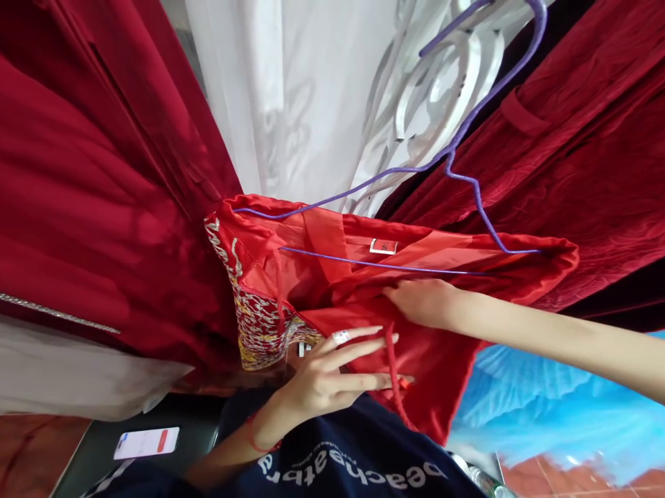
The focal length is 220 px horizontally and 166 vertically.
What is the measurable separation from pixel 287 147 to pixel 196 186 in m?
0.29

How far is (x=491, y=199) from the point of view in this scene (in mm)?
287

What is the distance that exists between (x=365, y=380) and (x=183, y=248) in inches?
13.79

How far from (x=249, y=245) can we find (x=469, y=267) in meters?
0.28

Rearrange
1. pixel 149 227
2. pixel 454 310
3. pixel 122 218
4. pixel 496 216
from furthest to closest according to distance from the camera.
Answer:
pixel 496 216 → pixel 149 227 → pixel 122 218 → pixel 454 310

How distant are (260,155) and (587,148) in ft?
1.55

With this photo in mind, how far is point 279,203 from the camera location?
220 millimetres

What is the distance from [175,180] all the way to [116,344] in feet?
1.66

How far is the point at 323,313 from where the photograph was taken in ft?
1.04

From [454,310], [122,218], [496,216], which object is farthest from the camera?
[496,216]

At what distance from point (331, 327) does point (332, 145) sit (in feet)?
1.72

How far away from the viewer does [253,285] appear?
0.812ft

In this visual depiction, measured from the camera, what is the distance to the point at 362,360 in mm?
229

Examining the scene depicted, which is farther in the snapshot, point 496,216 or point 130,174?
point 496,216

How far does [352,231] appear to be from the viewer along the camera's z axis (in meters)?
0.25

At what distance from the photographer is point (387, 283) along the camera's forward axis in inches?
14.40

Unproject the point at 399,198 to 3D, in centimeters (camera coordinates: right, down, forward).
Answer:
(15.4, -15.5, 52.3)

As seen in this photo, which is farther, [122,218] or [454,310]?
[122,218]

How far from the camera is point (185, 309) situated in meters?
0.50

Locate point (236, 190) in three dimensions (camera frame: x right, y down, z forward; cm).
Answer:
(-20.4, -16.5, 44.6)

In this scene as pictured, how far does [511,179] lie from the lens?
26.9cm

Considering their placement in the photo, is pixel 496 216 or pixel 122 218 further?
pixel 496 216

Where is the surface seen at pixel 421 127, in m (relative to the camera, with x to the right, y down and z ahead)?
(0.102, -0.186, 0.262)
